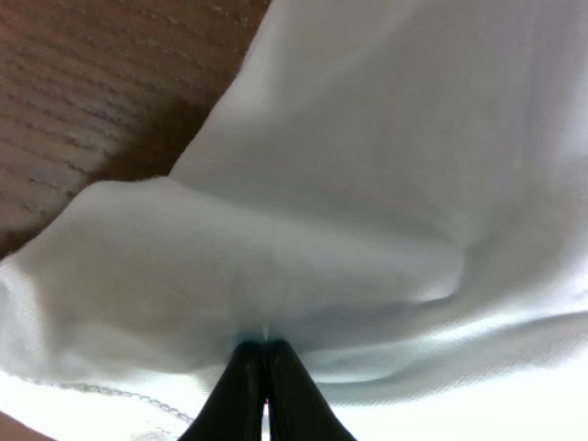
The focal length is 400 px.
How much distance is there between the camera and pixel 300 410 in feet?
0.21

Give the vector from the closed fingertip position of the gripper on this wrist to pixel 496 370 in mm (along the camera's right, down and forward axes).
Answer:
(56, 1, 2)

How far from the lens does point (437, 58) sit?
0.08m

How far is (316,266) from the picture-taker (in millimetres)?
85

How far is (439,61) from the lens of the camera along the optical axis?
0.08m

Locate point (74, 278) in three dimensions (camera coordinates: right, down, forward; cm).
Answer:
(-4.7, 1.3, 8.2)

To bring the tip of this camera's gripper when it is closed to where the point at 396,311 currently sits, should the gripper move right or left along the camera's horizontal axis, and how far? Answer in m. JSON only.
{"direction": "right", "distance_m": 0.031}

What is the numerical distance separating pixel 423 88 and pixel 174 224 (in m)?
0.06

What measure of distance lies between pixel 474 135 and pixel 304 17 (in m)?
0.04

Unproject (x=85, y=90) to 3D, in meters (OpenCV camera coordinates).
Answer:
(-0.040, -0.025, 0.073)

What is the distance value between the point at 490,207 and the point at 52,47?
0.09 m

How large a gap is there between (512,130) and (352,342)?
55mm

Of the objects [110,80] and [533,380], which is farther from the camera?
[533,380]

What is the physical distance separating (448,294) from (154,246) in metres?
0.06

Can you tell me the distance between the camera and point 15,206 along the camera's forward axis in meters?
0.08

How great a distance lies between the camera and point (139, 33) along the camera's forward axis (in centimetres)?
7.1

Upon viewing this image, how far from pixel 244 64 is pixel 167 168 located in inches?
1.01

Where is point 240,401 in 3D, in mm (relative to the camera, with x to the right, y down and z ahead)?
(-9, 30, 66)

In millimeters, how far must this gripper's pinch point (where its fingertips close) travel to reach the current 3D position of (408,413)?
39

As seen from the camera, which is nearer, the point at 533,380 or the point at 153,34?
the point at 153,34

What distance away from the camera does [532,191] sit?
8.6cm

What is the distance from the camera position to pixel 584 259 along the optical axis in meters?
0.09

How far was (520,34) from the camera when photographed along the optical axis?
76mm
